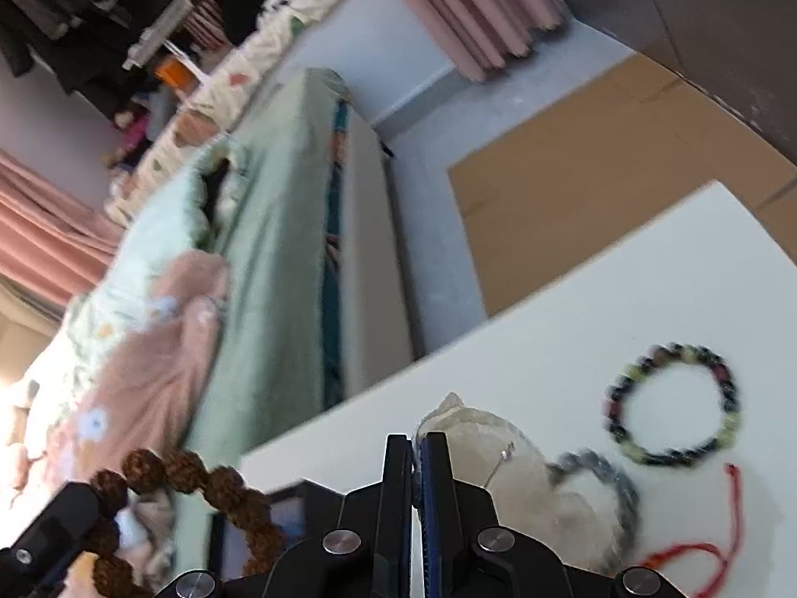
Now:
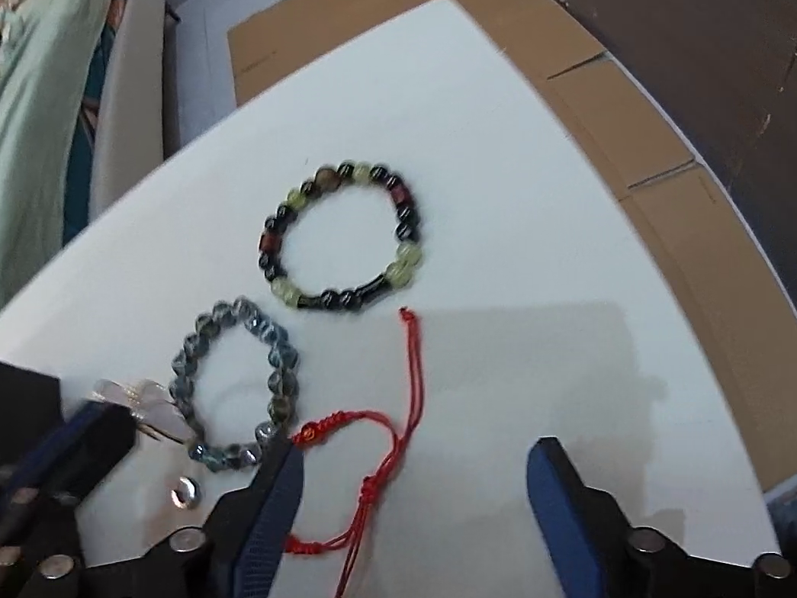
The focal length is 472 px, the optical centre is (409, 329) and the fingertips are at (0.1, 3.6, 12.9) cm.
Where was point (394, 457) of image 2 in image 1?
[720, 579]
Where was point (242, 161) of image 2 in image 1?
[572, 333]
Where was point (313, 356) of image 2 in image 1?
[652, 499]
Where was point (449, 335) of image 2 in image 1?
[762, 484]
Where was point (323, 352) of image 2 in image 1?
[660, 496]
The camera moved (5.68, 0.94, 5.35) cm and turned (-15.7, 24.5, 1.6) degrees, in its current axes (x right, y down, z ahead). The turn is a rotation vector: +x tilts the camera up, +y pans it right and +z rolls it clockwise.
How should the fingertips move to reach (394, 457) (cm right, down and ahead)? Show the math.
Match in image 1: (720, 579)
Lens distortion: too large to triangulate
Depth by eye ≈ 14.4 cm
Right of the camera = (x - centre x) · depth / focal length = (394 - 409) · 14.4 / 472 = -0.5 cm
Down from the camera = (y - centre y) · depth / focal length = (457 - 329) · 14.4 / 472 = 3.9 cm
Offset = (right, down, depth) - fingertips = (-0.5, 3.9, 14.4) - (0.1, 3.6, 12.9) = (-0.6, 0.3, 1.5) cm
If I closed now, would that point be between the fingertips? maybe
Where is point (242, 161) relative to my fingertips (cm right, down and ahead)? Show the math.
Match in image 1: (572, 333)
Lens distortion: too large to triangulate
Depth by eye ≈ 20.2 cm
Right of the camera ≈ -7.8 cm
Down from the camera ≈ -7.9 cm
Offset = (right, down, depth) - fingertips = (-7.8, -7.9, 20.2) - (0.1, 3.6, 12.9) = (-7.9, -11.5, 7.3) cm
If I closed now, would that point be between the fingertips? no
